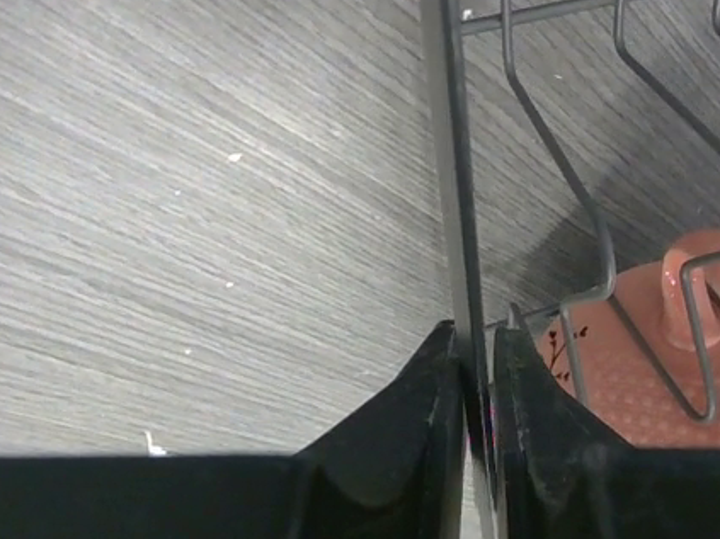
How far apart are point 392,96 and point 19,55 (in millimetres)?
88

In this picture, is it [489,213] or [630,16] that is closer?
[630,16]

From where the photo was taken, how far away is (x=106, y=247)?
8.56 inches

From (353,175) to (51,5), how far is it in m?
0.085

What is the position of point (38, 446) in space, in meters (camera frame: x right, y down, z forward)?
(-0.103, 0.058, 0.263)

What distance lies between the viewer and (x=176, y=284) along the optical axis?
0.760 feet

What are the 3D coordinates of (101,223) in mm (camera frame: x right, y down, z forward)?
(-68, -13, 212)

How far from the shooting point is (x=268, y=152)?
0.208 metres

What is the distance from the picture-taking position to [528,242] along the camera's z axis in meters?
0.252

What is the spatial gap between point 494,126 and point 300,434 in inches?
5.66

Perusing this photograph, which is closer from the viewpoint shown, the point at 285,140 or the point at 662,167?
the point at 285,140

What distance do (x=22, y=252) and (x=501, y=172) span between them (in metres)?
0.136

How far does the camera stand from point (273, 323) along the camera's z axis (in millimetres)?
251

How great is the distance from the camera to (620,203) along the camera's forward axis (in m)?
0.249

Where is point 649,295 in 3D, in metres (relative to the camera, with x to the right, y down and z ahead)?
(0.091, 0.008, 0.222)

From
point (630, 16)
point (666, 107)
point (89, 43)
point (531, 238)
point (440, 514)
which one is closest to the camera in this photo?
point (440, 514)

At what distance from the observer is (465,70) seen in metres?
0.203

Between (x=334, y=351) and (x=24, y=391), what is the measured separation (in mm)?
95

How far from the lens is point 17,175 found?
198 mm

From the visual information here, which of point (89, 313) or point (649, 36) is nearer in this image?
point (649, 36)

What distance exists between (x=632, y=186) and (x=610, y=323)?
0.171 ft

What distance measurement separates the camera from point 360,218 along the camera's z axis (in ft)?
0.754

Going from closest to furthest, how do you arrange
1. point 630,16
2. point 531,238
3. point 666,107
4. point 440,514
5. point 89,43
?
point 440,514 < point 89,43 < point 630,16 < point 666,107 < point 531,238
